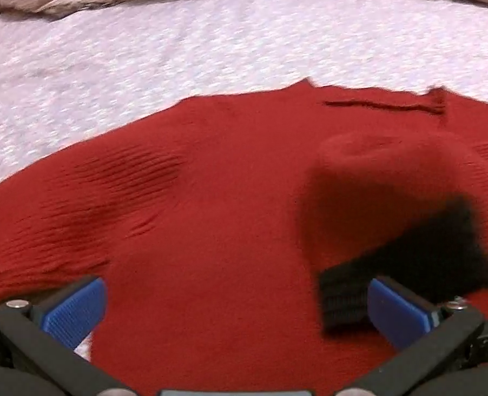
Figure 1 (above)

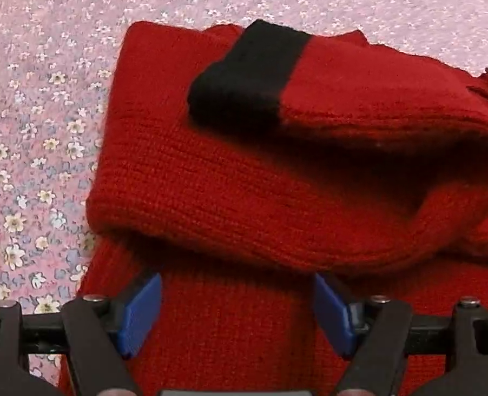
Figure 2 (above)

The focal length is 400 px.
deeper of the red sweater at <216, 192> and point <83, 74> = point <83, 74>
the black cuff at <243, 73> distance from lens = 188 millimeters
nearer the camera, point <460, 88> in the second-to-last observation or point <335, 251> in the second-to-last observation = point <335, 251> in the second-to-last observation
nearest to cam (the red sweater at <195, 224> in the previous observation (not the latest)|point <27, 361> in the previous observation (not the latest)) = point <27, 361> in the previous observation (not the latest)
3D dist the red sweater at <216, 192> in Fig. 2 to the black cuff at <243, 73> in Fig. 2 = 62 millimeters
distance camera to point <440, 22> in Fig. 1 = 550 millimeters
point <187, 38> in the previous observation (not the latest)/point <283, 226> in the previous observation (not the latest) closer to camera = point <283, 226> in the previous observation (not the latest)
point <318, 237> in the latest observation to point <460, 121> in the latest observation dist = 79 millimeters
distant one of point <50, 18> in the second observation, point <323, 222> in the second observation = point <50, 18> in the second observation
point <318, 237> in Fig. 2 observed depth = 163 millimeters
